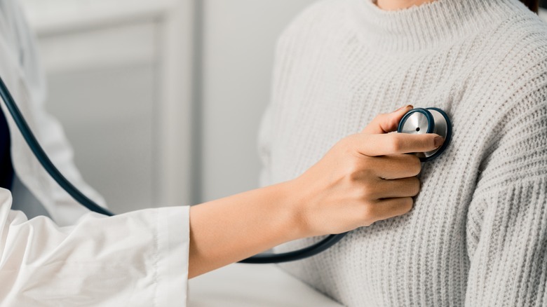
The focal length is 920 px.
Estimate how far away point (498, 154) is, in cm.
82.5
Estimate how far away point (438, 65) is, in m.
0.891
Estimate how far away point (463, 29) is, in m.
0.890
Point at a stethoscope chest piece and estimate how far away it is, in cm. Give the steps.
Pixel: (427, 126)
Endpoints: (408, 111), (447, 145)
Size in pixels = √((447 − 408)² + (145 − 111)²) = 52 px
Actual size ≈ 4.8 cm
Distance = focal length × actual size ÷ size in pixels = 920 × 4.8 ÷ 52 = 84.9 cm
